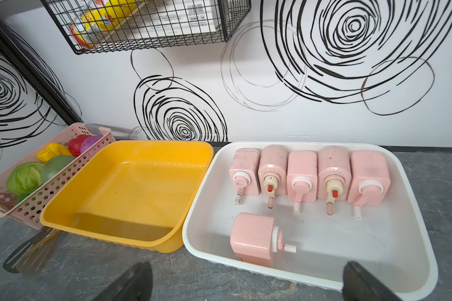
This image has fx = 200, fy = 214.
Along the approach vector, what's the offset from the TCP to the end pink sharpener seen at column 257, row 237? Reply in plain English. -> Roughly 15.1 centimeters ahead of the tips.
Along the approach vector, what's the offset from the TCP to the white storage box seen at column 385, row 241? Reply in plain English. -> Roughly 17.4 centimeters ahead of the tips.
For alignment with the end pink sharpener seen at column 257, row 237, is a rightward move of the end effector required? -> yes
Tell me the sideways offset of the white storage box seen at column 385, row 241 relative to the end effector. Reply in plain English. -> Close to 22.7 centimeters to the right.
